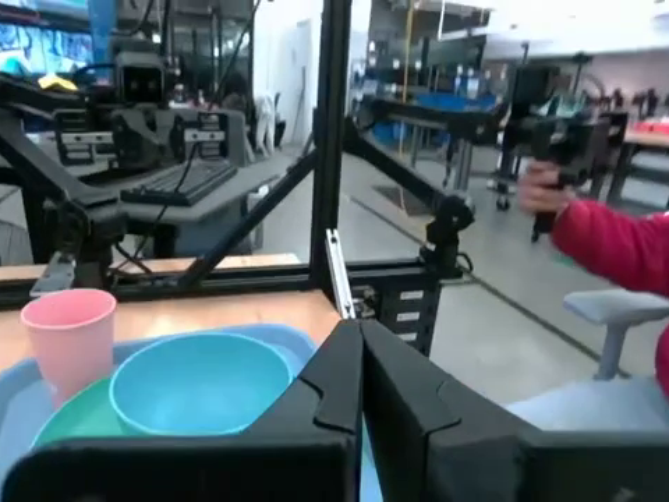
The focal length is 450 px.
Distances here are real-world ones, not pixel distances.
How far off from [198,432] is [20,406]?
195 mm

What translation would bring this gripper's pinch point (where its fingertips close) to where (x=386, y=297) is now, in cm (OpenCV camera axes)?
(8.8, 6.3, 70.4)

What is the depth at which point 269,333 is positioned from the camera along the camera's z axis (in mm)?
586

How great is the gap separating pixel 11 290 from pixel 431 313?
0.692 metres

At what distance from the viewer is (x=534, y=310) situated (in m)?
2.630

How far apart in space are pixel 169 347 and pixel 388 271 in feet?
1.561

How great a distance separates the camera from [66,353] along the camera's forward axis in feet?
1.305

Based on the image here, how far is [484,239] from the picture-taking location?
3.883 meters

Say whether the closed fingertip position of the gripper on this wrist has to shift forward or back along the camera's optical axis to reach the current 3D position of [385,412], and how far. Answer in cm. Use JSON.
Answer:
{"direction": "back", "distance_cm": 2.9}

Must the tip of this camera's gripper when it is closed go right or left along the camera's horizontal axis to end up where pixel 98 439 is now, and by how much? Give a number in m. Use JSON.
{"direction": "left", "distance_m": 0.023}

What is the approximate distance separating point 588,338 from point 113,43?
2.524m

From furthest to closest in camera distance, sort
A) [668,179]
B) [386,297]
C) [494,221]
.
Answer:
[494,221], [668,179], [386,297]

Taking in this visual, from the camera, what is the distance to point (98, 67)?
0.522m

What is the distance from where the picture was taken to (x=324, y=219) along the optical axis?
0.730 m

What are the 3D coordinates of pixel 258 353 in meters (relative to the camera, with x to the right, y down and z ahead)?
(-0.073, 0.097, 0.424)

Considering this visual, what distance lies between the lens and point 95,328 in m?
0.410

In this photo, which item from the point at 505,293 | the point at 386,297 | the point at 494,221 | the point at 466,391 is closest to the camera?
the point at 466,391

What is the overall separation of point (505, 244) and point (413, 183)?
3194mm

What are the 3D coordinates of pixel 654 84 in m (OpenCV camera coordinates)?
(2.812, -1.468, 4.103)

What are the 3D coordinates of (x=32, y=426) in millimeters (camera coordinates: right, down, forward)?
(-285, 165, 406)

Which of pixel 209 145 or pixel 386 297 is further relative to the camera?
pixel 386 297

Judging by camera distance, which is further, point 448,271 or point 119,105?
point 448,271

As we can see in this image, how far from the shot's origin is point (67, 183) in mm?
625

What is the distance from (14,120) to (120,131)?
0.333m

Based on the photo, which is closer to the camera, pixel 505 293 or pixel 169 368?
pixel 169 368

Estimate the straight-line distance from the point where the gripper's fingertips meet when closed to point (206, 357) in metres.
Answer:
0.357

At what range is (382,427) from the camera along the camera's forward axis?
3.28 inches
